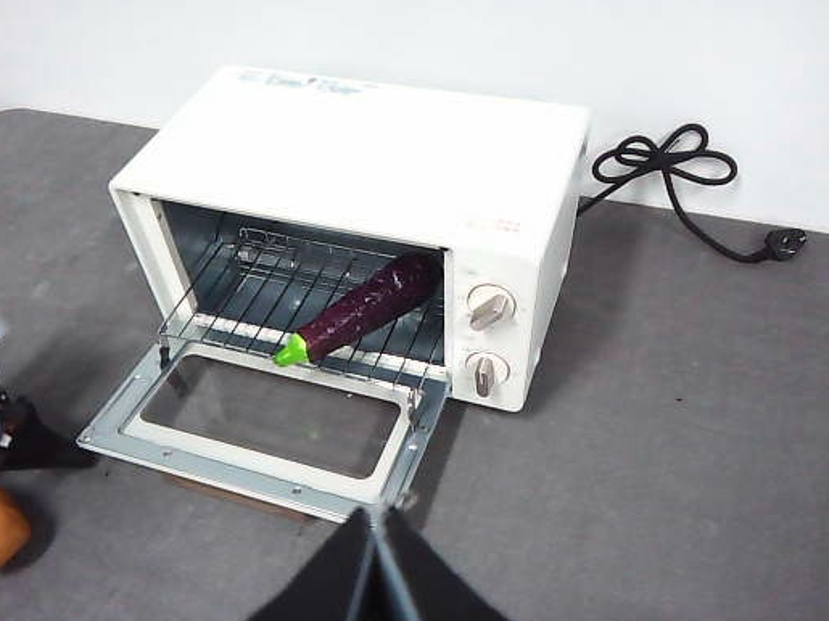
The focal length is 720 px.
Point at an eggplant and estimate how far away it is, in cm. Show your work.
Location: (362, 304)
Opposite edges: (346, 294), (373, 330)
Apparent size = √((373 − 346)² + (330 − 294)²) = 45 px
Physical size ≈ 3.8 cm
Distance from the camera = focal length × physical size ÷ apparent size = 720 × 3.8 ÷ 45 = 60.8 cm
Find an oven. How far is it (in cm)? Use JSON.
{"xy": [366, 153], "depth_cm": 60.3}
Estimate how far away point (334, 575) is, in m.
0.100
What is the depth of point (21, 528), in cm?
59.6
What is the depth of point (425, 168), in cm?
58.4
